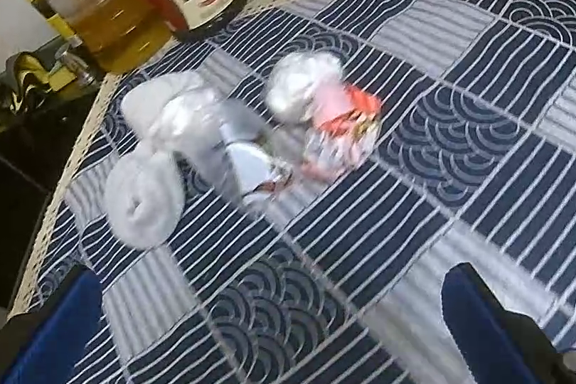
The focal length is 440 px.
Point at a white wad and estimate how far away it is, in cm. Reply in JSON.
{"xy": [146, 193], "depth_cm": 28.3}
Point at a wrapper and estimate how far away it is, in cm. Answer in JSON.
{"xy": [336, 128], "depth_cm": 24.8}
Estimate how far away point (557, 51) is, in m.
0.24
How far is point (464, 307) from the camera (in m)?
0.10
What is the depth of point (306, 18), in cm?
39.1
